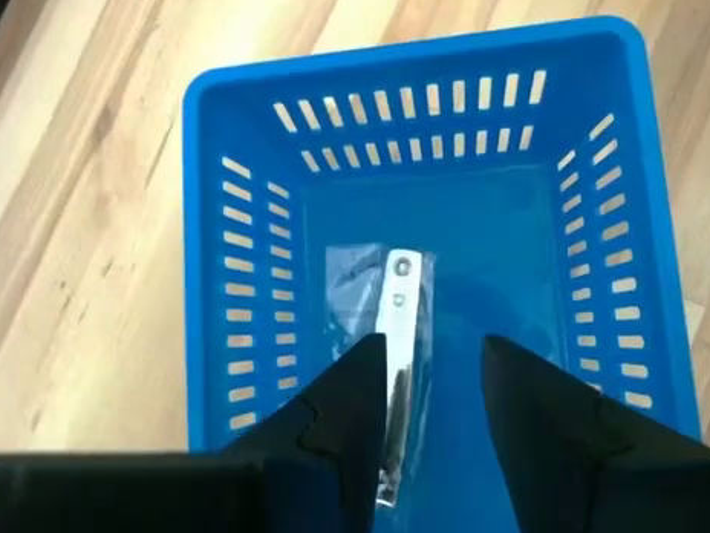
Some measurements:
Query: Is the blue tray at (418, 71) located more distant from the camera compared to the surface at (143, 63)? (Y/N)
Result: N.
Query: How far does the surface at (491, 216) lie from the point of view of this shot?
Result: Depth: 16.4 centimeters.
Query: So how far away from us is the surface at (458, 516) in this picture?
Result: The surface at (458, 516) sits about 15.4 centimeters away.
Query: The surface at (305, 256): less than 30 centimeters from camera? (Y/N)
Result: Y.
